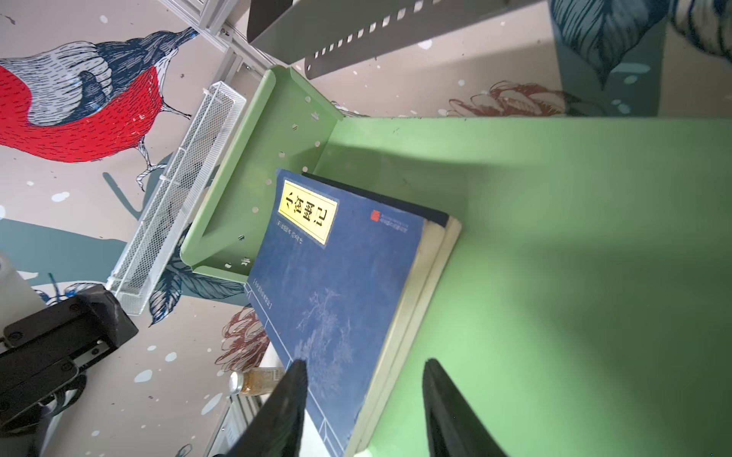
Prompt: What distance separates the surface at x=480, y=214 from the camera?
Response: 14.3 cm

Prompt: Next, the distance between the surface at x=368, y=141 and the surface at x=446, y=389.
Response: 20.0 cm

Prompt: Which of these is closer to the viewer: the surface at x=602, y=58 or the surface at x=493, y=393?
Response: The surface at x=493, y=393

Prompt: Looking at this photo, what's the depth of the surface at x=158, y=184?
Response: 53.5 cm

